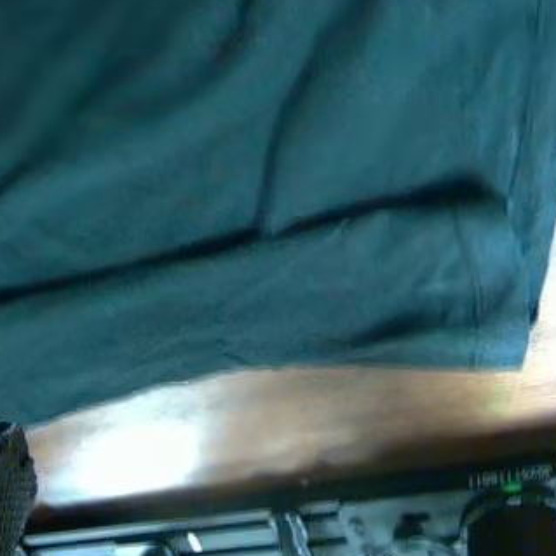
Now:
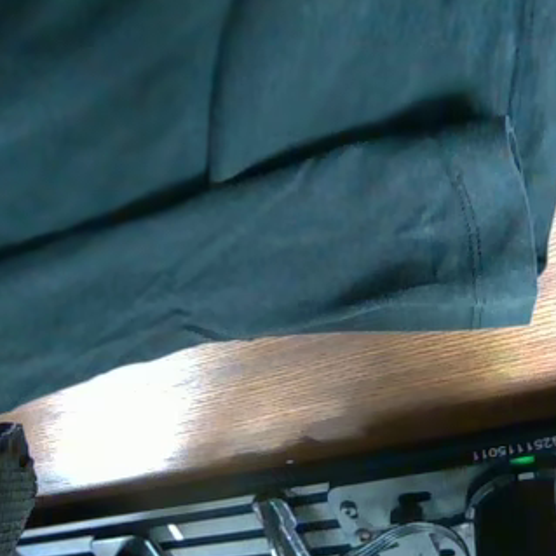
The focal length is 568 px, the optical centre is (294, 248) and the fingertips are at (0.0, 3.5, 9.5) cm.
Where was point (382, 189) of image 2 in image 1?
[404, 248]
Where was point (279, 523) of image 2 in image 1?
[292, 536]
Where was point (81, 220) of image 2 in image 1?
[143, 256]
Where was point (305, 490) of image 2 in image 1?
[317, 508]
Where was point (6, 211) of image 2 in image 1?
[77, 244]
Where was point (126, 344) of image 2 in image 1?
[166, 365]
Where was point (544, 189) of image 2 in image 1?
[537, 257]
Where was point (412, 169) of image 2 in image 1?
[430, 234]
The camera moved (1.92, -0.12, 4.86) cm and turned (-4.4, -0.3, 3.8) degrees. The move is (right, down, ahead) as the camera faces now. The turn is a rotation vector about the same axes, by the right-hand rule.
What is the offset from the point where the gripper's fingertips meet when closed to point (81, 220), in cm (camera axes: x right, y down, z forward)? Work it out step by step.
In image 1: (143, 256)
Lens distortion: small
Without the rotation = (143, 256) rotated by (4.4, 0.3, -3.8) degrees = (145, 222)
Shift in x = 145 - 81 = 64 px
Pixels from centre = 145 - 294 = -149 px
Depth = (focal length * move right - pixels from centre * move ahead) / shift = (568 * 1.92 - (-149) * 4.86) / 64 = (1090.56 - (-724.14)) / 64 = 1814.7 / 64 = 28.4 cm
Right of the camera = (x - centre x) * depth / focal length = (81 - 294) * 28.4 / 568 = -10.7 cm
Down from the camera = (y - centre y) * depth / focal length = (220 - 248) * 28.4 / 568 = -1.4 cm
From the fingertips = (right, down, depth) - fingertips = (-10.7, -1.4, 28.4) - (0.0, 3.5, 9.5) = (-10.7, -4.9, 18.9) cm
Between the fingers? no
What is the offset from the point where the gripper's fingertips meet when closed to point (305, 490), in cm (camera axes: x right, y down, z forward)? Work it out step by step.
In image 1: (317, 508)
Lens distortion: small
Without the rotation = (317, 508) rotated by (4.4, 0.3, -3.8) degrees = (334, 455)
Shift in y = 455 - 490 = -35 px
Pixels from centre = 455 - 248 = 207 px
Depth = (focal length * move down - pixels from centre * move ahead) / shift = (568 * (-0.12) - 207 * 4.86) / (-35) = (-68.16 - 1006.02) / (-35) = -1074.18 / (-35) = 30.7 cm
Right of the camera = (x - centre x) * depth / focal length = (305 - 294) * 30.7 / 568 = 0.6 cm
Down from the camera = (y - centre y) * depth / focal length = (490 - 248) * 30.7 / 568 = 13.1 cm
From the fingertips = (right, down, depth) - fingertips = (0.6, 13.1, 30.7) - (0.0, 3.5, 9.5) = (0.6, 9.6, 21.2) cm
Between the fingers? no
